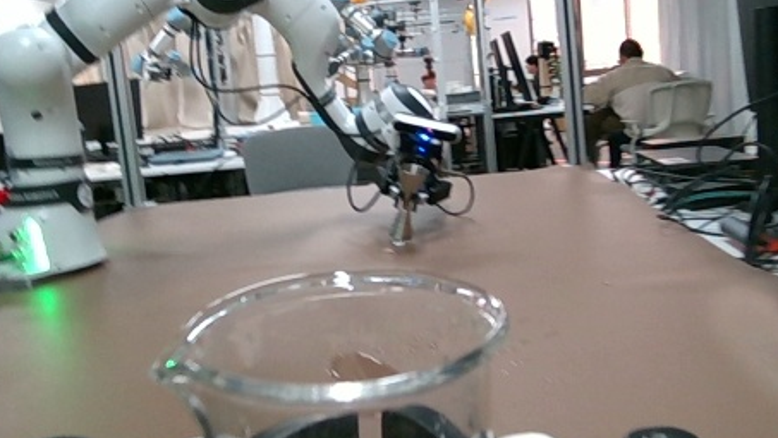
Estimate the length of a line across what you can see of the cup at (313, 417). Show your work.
Physical size ≈ 4.4 cm
Edge pixels: (196, 417), (486, 417)
Apparent size = 486 - 196 = 290 px
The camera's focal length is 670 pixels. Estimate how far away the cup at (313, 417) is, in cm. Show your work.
Depth = focal length · physical size / apparent size = 670 · 4.4 / 290 = 10.2 cm
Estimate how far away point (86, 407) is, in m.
0.582
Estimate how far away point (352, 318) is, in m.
0.134
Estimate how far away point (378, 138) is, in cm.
113.7
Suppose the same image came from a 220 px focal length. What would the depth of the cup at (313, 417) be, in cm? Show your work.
Depth = focal length · physical size / apparent size = 220 · 4.4 / 290 = 3.3 cm
